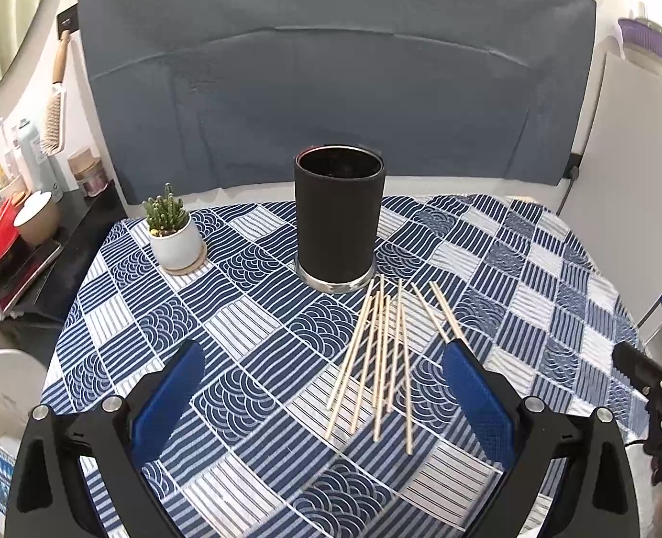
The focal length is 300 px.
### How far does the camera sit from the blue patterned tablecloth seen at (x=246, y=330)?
The camera is 348 mm from the blue patterned tablecloth seen at (x=246, y=330).

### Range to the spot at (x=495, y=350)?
Close to 333 mm.

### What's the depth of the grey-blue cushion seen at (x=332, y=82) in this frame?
It's roughly 453 mm from the lens.

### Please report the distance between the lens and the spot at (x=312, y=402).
It's roughly 289 mm from the lens.

